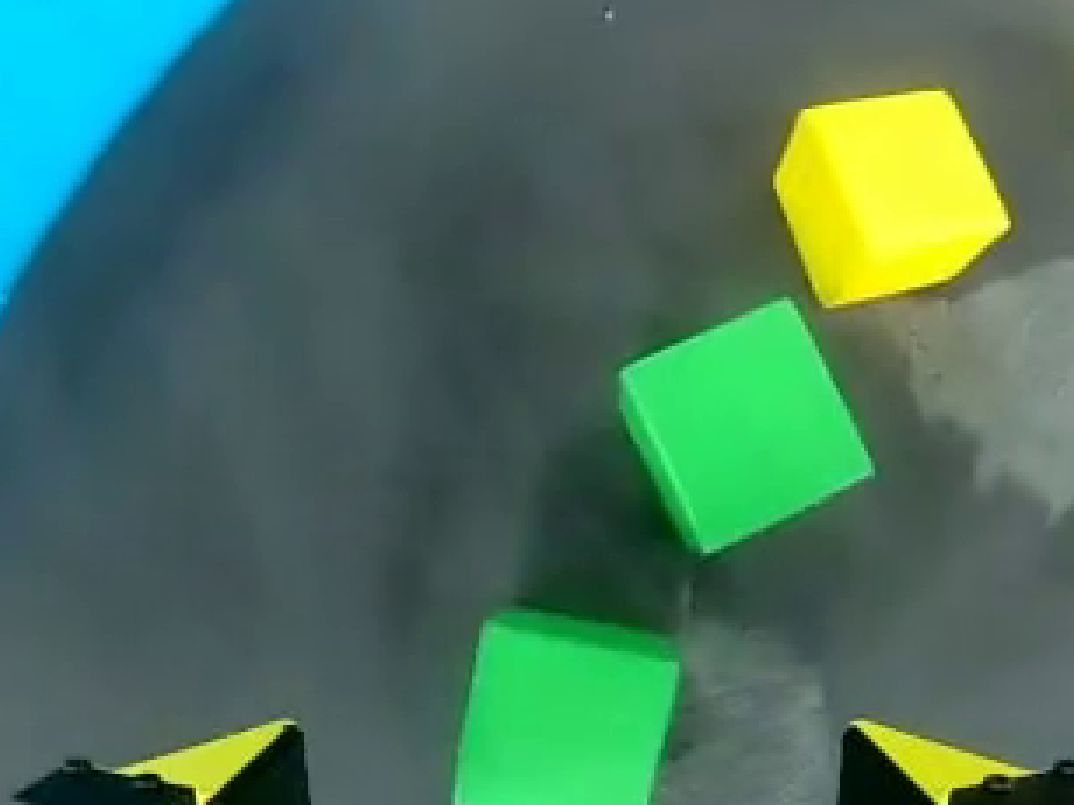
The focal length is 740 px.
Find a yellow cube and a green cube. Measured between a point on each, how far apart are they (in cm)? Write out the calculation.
Yellow cube: at (883, 183), depth ≈ 10.6 cm
Green cube: at (736, 414), depth ≈ 10.4 cm
Gap across the image ≈ 4.6 cm
Depth gap = 10.6 - 10.4 = 0.2 cm
Straight-line distance = sqrt(gap across the image^2 + depth gap^2) = sqrt(4.6^2 + 0.2^2) = 4.6 cm
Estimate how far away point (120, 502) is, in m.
0.135
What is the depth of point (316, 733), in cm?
13.0
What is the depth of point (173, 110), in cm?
14.2
